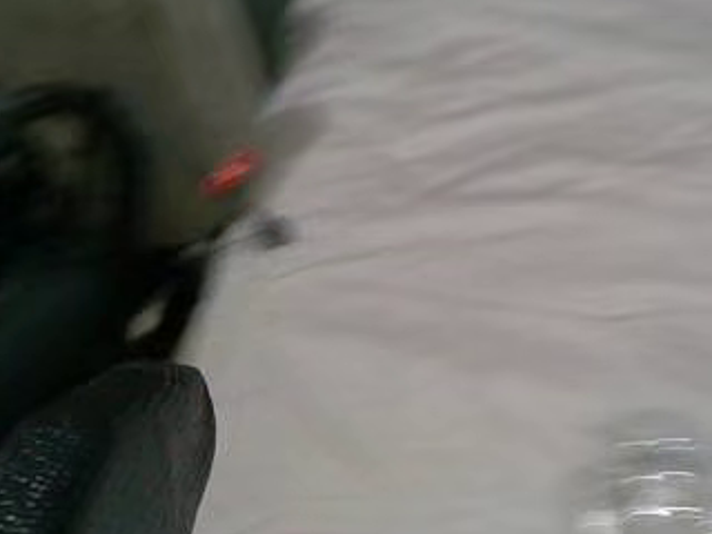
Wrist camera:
1. The point at [78, 16] — depth? Answer in inches. No need to be exact. Leave out the unit.
23
2. Please compare the point at [552, 417] and the point at [706, 110] and say which is nearer to the camera.
point at [552, 417]
3. Can you measure the point at [552, 417] to the point at [630, 319]? Answer in inches. No need to be exact. Leave out the unit.
3
4. The point at [617, 203] and the point at [630, 319]: which one is nearer to the camera?
point at [630, 319]
5. How much extra distance from the camera does the point at [274, 196] have compared with the point at [14, 463]? Answer in inches. No need to be exact. Leave out the unit.
22
